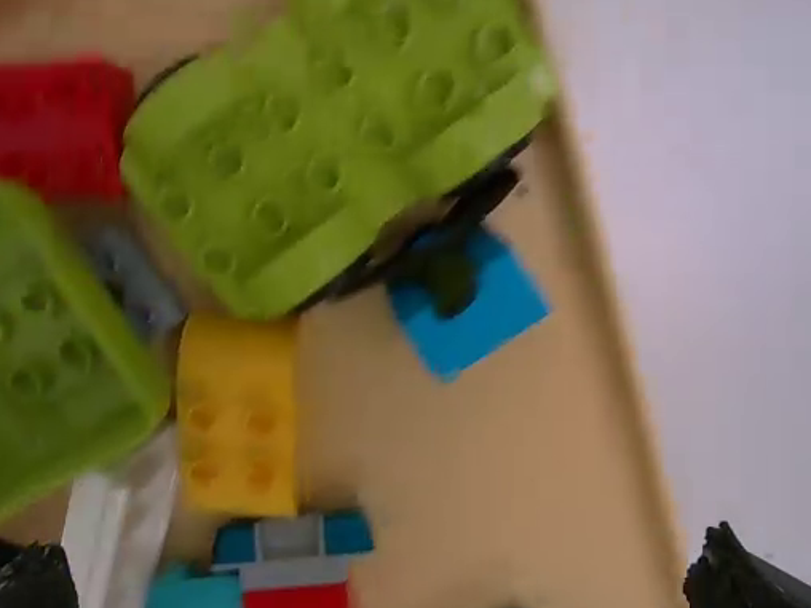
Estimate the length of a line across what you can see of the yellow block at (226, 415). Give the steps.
Real size ≈ 3.2 cm
Endpoints: (178, 415), (294, 415)
Size in pixels = 294 - 178 = 116 px
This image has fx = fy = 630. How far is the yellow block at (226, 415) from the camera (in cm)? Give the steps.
Depth = focal length × real size / size in pixels = 630 × 3.2 / 116 = 17.4 cm
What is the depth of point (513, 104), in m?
0.139
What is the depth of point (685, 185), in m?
0.167
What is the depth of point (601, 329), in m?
0.179
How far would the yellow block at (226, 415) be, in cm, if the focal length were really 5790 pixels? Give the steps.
Depth = focal length × real size / size in pixels = 5790 × 3.2 / 116 = 159.7 cm
